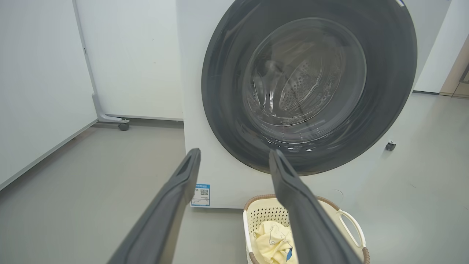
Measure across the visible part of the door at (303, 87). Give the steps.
Physical size: about 46.2 cm
Opposite edges: (201, 87), (411, 87)
Size in pixels = 411 - 201 = 210 px
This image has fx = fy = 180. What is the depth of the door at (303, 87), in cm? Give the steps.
Distance = focal length * physical size / size in pixels = 180 * 46.2 / 210 = 39.6 cm
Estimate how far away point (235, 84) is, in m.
0.423
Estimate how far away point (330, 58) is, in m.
0.423
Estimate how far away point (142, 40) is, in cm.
94.6
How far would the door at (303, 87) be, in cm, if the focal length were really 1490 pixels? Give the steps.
Distance = focal length * physical size / size in pixels = 1490 * 46.2 / 210 = 327.8 cm
